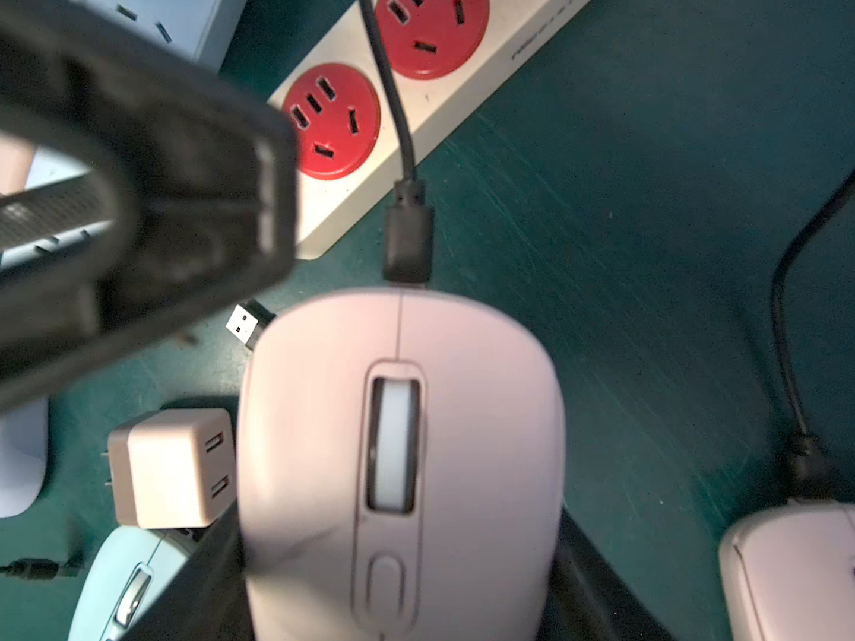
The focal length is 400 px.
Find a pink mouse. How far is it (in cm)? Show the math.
Pixel: (400, 435)
Endpoints: (238, 471), (563, 471)
Apparent size = 563 - 238 = 325 px
Actual size ≈ 5.6 cm
Depth = focal length · actual size / apparent size = 400 · 5.6 / 325 = 6.9 cm
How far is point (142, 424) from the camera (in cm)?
17.2
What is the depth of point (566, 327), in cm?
14.6
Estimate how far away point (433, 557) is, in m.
0.07
